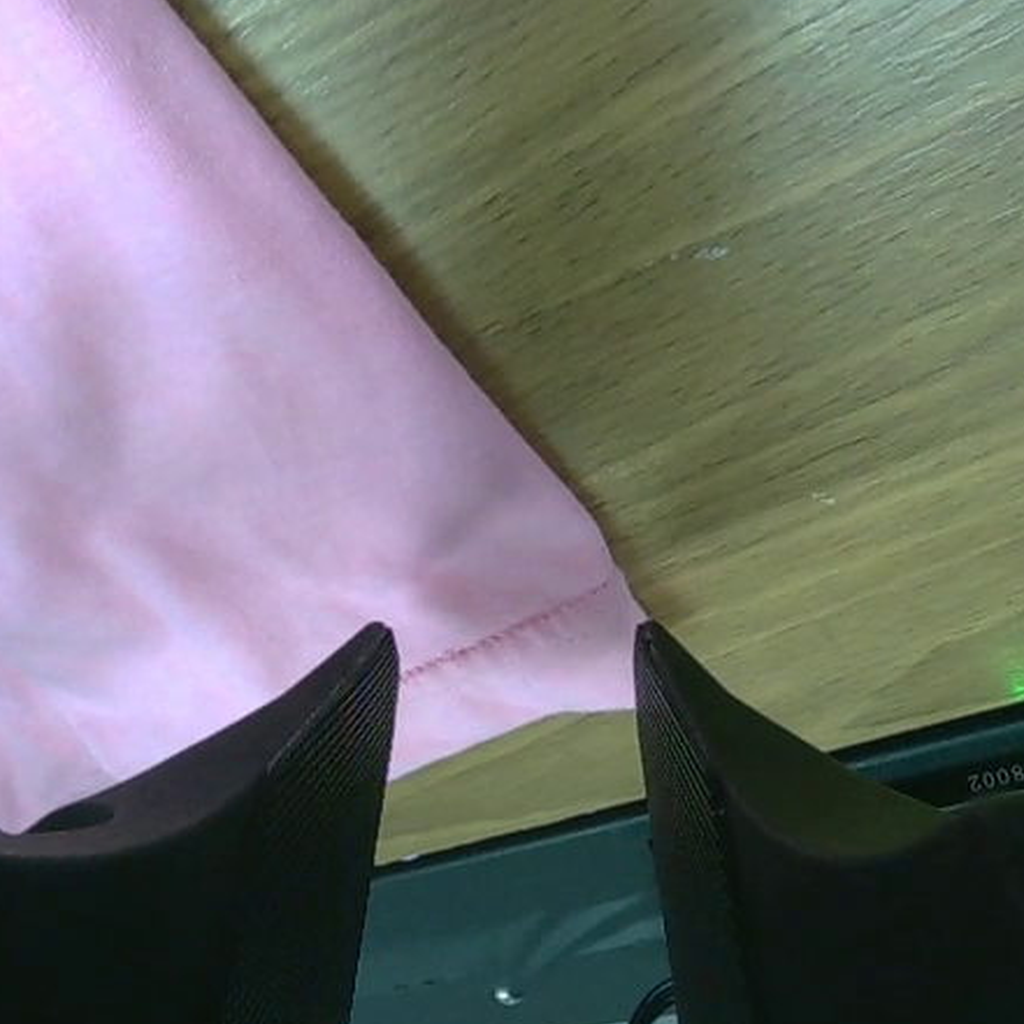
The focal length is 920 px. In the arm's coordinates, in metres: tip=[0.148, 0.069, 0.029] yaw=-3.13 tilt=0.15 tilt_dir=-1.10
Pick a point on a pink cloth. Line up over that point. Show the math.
Pink cloth: at (135, 440)
Going straight down, the gripper lands at: (519, 570)
Offset right in the image: about -0.063 m
Offset up in the image: about 0.026 m
Image right, in the arm's axes = (cos(yaw), sin(yaw)) = (cos(-3.13), sin(-3.13)) = (-1.000, -0.012)
Image up, in the arm's axes = (-sin(yaw), cos(yaw)) = (0.012, -1.000)
Move = offset right * image right + offset up * image up = -0.063 * (-1.000, -0.012) + 0.026 * (0.012, -1.000) = (0.063, -0.025) m
New position = tip + move = (0.148, 0.069) + (0.063, -0.025) = (0.211, 0.044) m
Distance to move = sqrt(0.063^2 + (-0.025)^2) = 0.068 m
Lined up before moving (within 0.02 m)? 0.068 >= 0.02, so no
